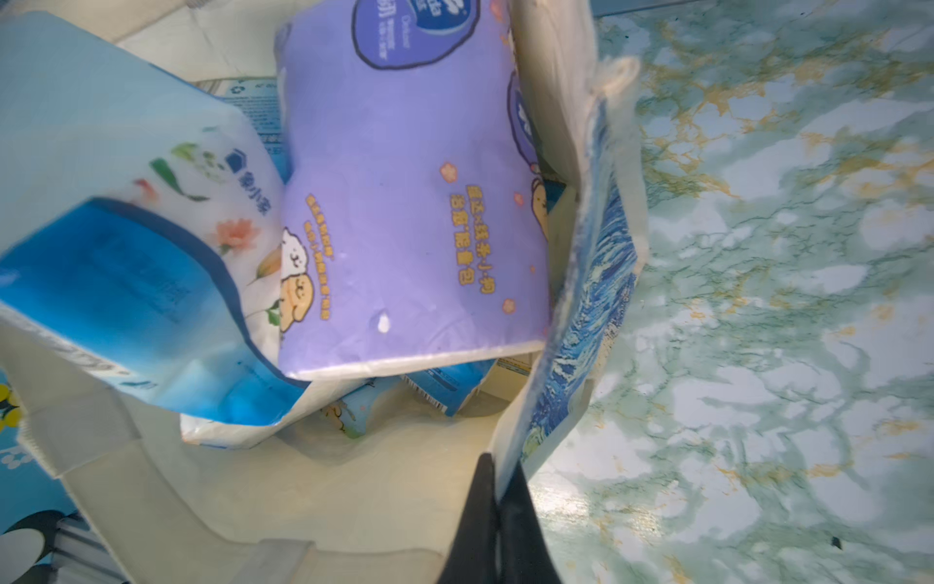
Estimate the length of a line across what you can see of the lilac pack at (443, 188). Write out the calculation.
Physical size ≈ 8.5 cm
Opposite edges: (286, 190), (543, 187)
Apparent size = √((543 - 286)² + (190 - 187)²) = 257 px
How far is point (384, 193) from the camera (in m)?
0.095
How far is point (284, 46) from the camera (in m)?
0.120
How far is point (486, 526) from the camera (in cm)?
6.6
